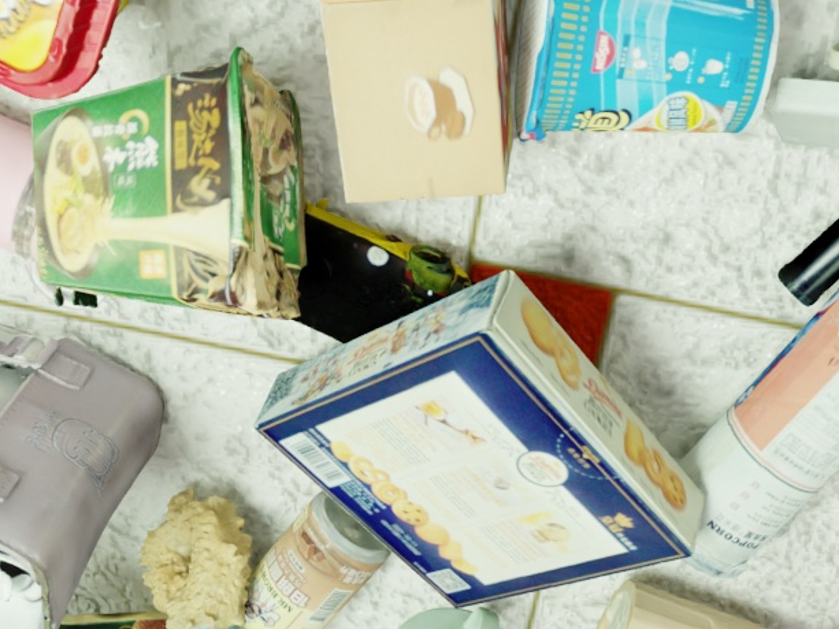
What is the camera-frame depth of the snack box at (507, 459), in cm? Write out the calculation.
Edge pixels: (258, 417), (700, 521)
True size parallel to the image plane ≈ 24.8 cm
Size in the image = √((700 − 258)² + (521 − 417)²) = 454 px
Focal length ≈ 1260 px
Depth = focal length × true size ÷ size in the image = 1260 × 24.8 ÷ 454 = 68.8 cm
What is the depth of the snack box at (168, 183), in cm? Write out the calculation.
Edge pixels: (31, 183), (301, 183)
True size parallel to the image plane ≈ 12.8 cm
Size in the image = 301 − 31 = 270 px
Depth = focal length × true size ÷ size in the image = 1260 × 12.8 ÷ 270 = 59.7 cm
